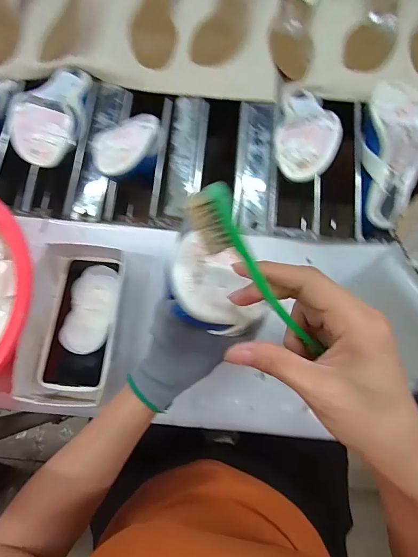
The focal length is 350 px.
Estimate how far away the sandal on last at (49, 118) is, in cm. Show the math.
Opposite edges: (56, 71), (56, 166)
True span: about 15.0 cm
Apparent span = 166 - 71 = 95 px
Depth = focal length * true span / apparent span = 350 * 15.0 / 95 = 55.3 cm
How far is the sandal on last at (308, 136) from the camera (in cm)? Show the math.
Opposite edges: (303, 89), (303, 182)
True span: about 14.2 cm
Apparent span = 182 - 89 = 93 px
Depth = focal length * true span / apparent span = 350 * 14.2 / 93 = 53.4 cm
